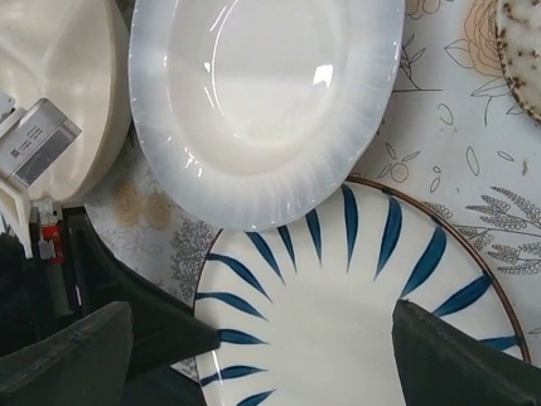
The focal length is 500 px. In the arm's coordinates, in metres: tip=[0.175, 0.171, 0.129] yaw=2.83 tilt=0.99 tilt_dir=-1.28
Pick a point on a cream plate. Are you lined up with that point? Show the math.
Cream plate: at (59, 35)
Spot straight below the gripper: (420, 269)
Gap right in the image ≈ -0.264 m
Gap up in the image ≈ 0.150 m
Image right, in the arm's axes = (cos(yaw), sin(yaw)) = (cos(2.83), sin(2.83)) = (-0.952, 0.307)
Image up, in the arm's axes = (-sin(yaw), cos(yaw)) = (-0.307, -0.952)
Move = gap right * image right + gap up * image up = -0.264 * (-0.952, 0.307) + 0.150 * (-0.307, -0.952) = (0.205, -0.224) m
New position = tip + move = (0.175, 0.171) + (0.205, -0.224) = (0.380, -0.053) m
Length of the move = sqrt(0.205^2 + (-0.224)^2) = 0.304 m
Lined up (within 0.02 m)? 0.304 >= 0.02, so no
